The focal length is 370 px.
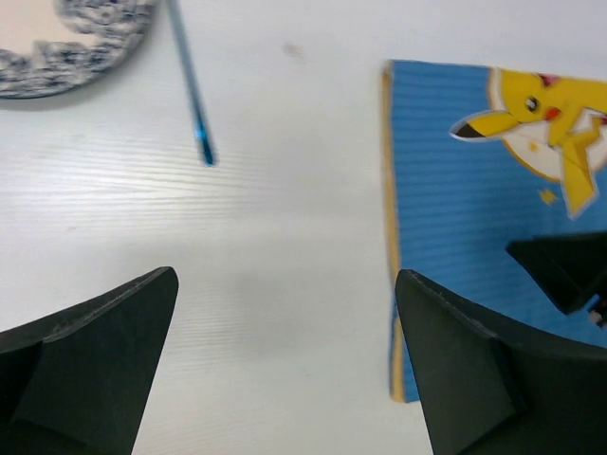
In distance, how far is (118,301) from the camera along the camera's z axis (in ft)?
0.340

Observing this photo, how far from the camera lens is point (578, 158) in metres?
0.469

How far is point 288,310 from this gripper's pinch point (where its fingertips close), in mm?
214

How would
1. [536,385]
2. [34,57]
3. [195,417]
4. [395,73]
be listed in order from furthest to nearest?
[395,73] → [195,417] → [34,57] → [536,385]

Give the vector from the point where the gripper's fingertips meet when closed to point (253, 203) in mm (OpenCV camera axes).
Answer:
(-37, -45, 192)

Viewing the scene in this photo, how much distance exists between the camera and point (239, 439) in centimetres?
34.4

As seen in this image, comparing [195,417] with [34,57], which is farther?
[195,417]

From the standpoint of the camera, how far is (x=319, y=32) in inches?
14.04

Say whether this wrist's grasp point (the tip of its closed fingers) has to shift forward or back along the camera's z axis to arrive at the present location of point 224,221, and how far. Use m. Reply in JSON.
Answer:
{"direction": "forward", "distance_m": 0.185}

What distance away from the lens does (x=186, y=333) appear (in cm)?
32.6

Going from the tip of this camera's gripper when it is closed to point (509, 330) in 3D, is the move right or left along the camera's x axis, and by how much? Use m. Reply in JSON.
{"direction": "right", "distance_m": 0.053}

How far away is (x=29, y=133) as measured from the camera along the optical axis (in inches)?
11.19

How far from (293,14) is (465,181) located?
25.1cm

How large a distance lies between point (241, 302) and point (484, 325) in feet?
0.903

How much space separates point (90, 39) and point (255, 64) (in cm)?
13.4

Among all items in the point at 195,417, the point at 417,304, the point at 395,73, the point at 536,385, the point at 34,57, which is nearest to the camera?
the point at 536,385

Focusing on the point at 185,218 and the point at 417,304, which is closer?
the point at 417,304

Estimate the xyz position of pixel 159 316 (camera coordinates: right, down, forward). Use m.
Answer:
(-0.050, 0.030, 0.133)

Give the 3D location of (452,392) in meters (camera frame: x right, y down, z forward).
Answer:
(0.040, 0.041, 0.095)

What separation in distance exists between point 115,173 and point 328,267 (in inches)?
8.22

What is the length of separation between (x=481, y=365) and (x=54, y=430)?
0.092m

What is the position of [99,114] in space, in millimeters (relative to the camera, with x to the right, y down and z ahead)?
(-163, -97, 299)

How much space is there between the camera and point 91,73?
0.282m

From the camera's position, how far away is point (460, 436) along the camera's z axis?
3.59 inches

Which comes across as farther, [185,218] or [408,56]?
[408,56]

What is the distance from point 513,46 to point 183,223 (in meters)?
0.427

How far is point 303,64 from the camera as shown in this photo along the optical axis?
0.352 metres
